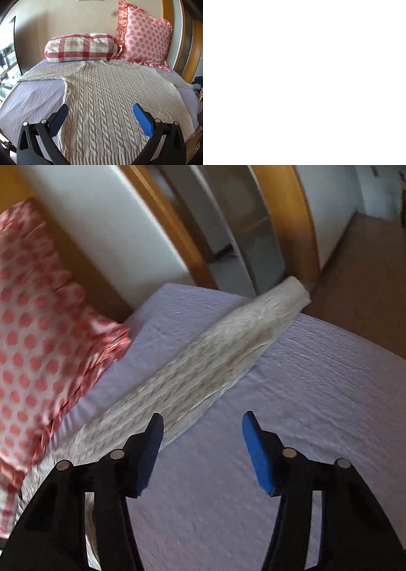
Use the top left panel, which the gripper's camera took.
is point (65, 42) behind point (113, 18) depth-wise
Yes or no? No
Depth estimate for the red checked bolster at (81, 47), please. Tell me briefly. The red checked bolster at (81, 47) sits 13.5 inches from the camera.
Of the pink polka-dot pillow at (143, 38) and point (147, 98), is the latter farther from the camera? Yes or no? No
